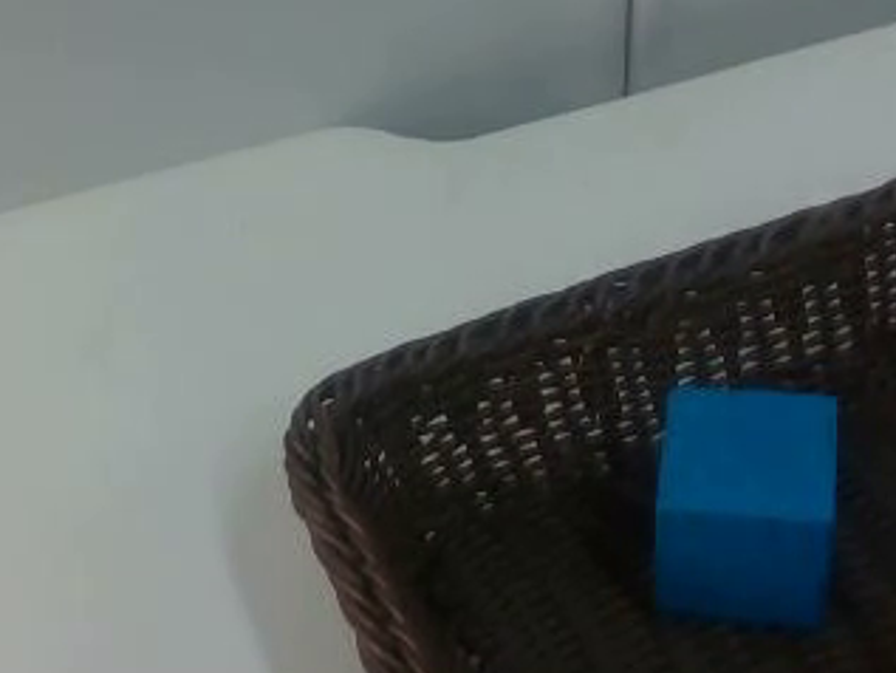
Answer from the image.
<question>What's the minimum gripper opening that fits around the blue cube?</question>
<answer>0.049 meters</answer>
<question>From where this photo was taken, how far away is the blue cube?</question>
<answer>0.489 meters</answer>
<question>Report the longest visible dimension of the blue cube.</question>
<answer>0.068 meters</answer>
